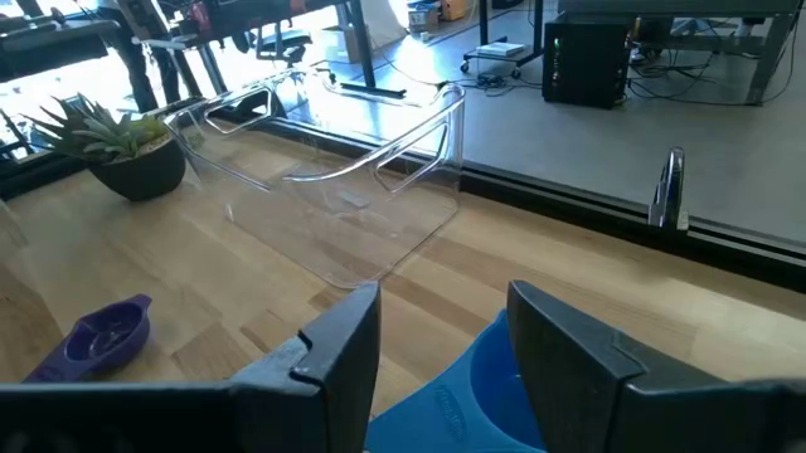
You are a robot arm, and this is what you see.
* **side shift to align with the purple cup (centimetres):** left by 23.8
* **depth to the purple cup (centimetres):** 29.7
